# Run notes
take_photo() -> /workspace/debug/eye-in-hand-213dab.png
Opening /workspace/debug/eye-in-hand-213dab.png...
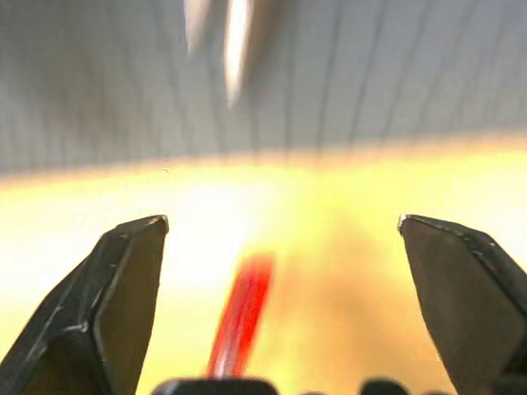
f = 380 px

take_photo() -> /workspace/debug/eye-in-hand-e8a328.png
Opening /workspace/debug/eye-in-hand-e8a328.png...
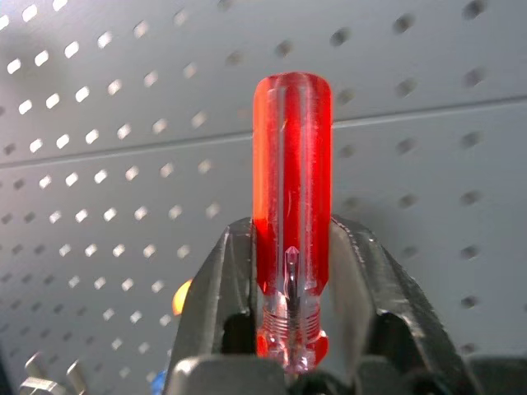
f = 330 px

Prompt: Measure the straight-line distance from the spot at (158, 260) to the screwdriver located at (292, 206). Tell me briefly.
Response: 11.7 centimetres

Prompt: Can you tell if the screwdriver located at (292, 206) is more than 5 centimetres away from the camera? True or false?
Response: true

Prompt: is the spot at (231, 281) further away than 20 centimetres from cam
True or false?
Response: false

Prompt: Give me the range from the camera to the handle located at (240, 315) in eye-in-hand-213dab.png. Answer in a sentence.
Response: It's 23.1 centimetres away.

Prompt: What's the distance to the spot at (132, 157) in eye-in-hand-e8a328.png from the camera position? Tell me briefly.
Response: About 17.1 centimetres from the camera.

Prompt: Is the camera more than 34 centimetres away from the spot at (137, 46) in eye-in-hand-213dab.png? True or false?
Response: false

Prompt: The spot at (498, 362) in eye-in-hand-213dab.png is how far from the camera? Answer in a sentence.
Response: It's about 6.7 centimetres away.

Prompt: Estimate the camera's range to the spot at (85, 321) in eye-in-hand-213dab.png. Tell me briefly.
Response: Roughly 6.0 centimetres from the viewpoint.

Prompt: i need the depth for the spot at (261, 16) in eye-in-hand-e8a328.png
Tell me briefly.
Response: Close to 13.4 centimetres.

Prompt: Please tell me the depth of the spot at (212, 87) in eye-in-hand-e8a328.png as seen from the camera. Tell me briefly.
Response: Close to 14.8 centimetres.

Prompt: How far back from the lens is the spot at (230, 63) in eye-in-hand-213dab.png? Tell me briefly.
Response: 21.3 centimetres.

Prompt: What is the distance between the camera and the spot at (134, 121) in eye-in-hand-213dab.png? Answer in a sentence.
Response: It's about 24.6 centimetres away.

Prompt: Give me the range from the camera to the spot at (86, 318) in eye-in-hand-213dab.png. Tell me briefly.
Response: Estimated at 6.0 centimetres.

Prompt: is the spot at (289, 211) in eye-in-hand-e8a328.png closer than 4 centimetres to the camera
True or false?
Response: false

